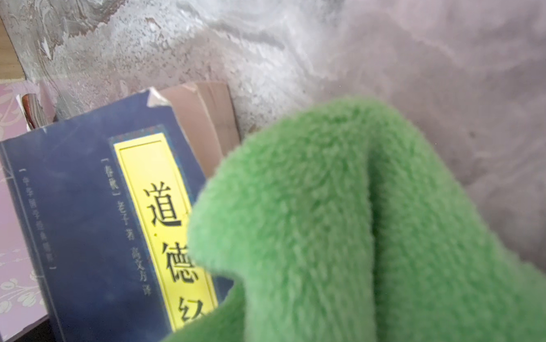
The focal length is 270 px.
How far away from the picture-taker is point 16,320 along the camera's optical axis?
599mm

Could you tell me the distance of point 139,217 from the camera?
0.13 metres

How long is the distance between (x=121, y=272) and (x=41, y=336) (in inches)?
3.09

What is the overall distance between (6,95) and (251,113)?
72.6 cm

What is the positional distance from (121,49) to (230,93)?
0.09 metres

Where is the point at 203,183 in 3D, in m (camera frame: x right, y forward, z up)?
(-0.024, 0.102, -0.004)

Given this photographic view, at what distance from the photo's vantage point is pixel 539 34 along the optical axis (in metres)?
0.04

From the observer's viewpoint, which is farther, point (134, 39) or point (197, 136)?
point (134, 39)

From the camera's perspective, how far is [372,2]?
5.7 cm

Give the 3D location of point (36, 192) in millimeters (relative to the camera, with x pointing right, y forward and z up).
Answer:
(-116, 154, -9)

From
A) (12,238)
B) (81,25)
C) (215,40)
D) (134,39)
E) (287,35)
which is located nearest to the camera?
(287,35)

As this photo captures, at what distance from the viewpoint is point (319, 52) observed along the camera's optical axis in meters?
0.07

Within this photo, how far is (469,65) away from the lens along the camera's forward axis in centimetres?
4.8

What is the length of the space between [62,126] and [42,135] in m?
0.01

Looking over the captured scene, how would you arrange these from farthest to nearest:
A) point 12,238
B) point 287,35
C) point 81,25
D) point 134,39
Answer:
1. point 12,238
2. point 81,25
3. point 134,39
4. point 287,35

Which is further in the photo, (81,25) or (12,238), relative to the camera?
(12,238)

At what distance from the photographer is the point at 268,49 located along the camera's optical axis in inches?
3.25

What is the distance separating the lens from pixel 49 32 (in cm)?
24.7

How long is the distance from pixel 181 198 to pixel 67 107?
0.24 metres

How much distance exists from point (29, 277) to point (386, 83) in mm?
768

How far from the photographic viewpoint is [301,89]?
0.08 meters

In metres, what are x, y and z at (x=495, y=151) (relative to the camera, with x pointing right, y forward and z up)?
(0.044, 0.049, 0.003)

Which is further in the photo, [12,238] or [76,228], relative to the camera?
[12,238]
